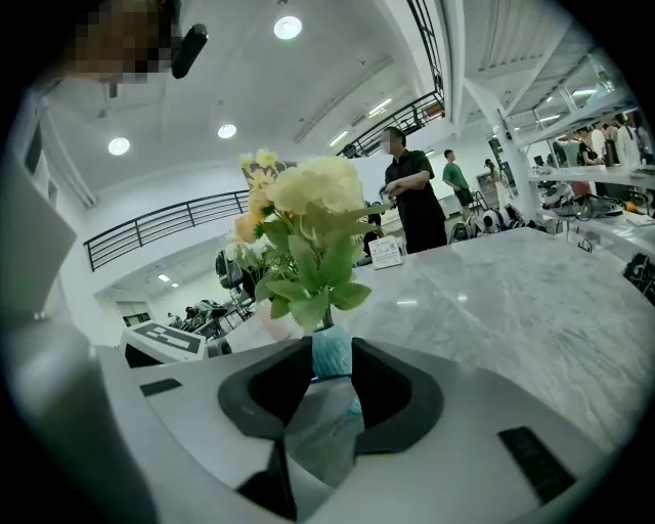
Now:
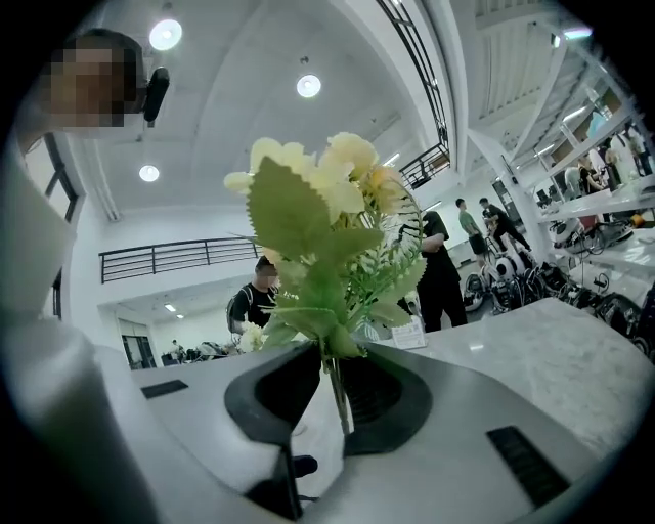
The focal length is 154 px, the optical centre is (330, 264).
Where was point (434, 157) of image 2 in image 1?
[428, 104]
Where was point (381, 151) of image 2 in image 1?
[371, 96]
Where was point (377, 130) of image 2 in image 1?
[366, 73]
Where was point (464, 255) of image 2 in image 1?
[452, 207]
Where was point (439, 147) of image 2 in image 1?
[434, 95]
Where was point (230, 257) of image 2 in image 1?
[215, 215]
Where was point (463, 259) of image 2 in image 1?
[451, 211]
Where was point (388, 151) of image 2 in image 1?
[379, 96]
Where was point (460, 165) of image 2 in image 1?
[454, 115]
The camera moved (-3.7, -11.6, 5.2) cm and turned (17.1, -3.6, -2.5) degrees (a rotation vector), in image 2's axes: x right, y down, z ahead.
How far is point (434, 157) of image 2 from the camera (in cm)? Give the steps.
Match in image 1: (428, 104)
Lens distortion: too large to triangulate
Estimated depth ≈ 360.0 cm
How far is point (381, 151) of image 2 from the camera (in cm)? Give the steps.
Match in image 1: (371, 96)
Lens distortion: too large to triangulate
Estimated depth ≈ 492.1 cm
